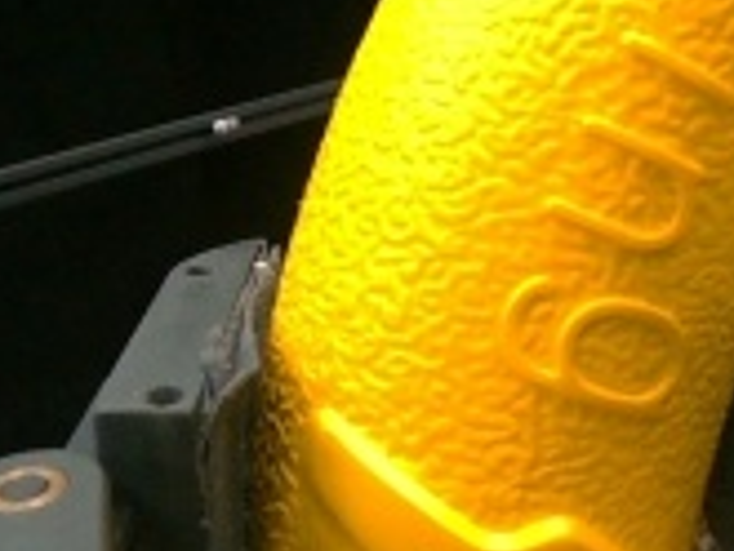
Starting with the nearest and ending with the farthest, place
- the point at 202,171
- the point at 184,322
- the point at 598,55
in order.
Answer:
1. the point at 598,55
2. the point at 184,322
3. the point at 202,171

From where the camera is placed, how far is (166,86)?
3.799 feet

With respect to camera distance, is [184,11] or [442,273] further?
[184,11]

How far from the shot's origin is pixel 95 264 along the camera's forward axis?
3.612 ft

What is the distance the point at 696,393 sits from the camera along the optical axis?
0.074m

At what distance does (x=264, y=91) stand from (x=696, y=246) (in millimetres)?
1204

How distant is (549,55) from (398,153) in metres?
0.013

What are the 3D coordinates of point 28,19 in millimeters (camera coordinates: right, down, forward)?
(-368, -279, 1057)

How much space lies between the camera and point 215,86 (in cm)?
119.7

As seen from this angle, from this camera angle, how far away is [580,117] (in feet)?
0.220

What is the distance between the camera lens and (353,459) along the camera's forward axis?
2.96 inches

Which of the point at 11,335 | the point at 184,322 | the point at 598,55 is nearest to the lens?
the point at 598,55

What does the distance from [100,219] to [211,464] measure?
3.498ft

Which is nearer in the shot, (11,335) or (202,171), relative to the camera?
(11,335)

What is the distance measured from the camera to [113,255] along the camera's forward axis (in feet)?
3.647

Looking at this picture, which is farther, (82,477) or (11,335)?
(11,335)

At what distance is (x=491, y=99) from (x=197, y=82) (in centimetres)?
115.7

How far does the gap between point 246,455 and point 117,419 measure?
13 mm

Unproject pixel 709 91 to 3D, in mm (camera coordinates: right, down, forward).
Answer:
(24, -13, 66)

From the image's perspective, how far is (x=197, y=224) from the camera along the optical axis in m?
1.171

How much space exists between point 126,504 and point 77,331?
3.495 feet

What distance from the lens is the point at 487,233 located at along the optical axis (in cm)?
7.0

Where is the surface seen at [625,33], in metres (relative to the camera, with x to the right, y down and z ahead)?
(0.018, -0.017, 0.066)
